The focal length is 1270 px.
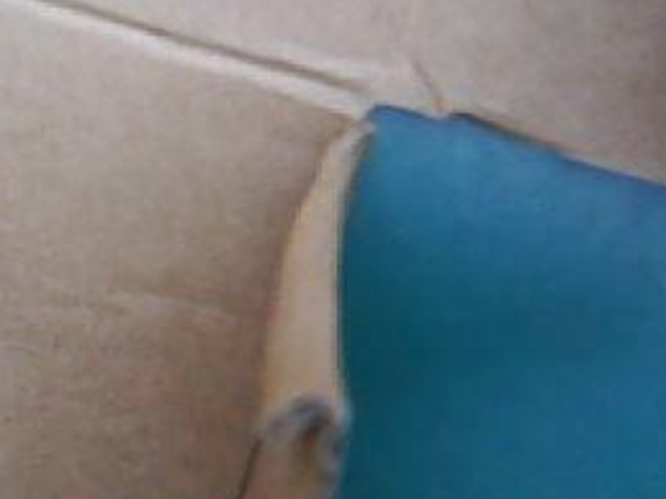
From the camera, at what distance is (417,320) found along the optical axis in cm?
14.6

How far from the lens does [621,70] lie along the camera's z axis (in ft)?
0.46

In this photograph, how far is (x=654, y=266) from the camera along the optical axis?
5.78 inches

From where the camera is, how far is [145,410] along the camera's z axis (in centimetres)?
14.6

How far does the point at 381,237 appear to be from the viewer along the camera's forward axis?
5.60 inches

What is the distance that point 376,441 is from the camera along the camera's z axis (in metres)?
0.15

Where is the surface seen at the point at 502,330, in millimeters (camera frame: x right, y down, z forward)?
(19, 9, 147)

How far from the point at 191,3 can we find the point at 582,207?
49 mm

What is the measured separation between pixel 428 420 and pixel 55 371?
0.04 metres

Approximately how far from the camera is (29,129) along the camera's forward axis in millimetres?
137

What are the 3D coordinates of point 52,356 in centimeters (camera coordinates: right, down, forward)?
(-3.2, 1.2, 14.3)

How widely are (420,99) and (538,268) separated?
0.02 metres

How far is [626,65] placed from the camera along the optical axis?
0.14 metres

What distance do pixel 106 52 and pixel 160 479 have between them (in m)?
0.05

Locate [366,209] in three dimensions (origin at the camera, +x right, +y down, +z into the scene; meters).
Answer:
(0.004, -0.004, 0.141)

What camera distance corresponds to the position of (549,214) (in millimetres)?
144

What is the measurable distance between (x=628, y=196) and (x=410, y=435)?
0.120 feet
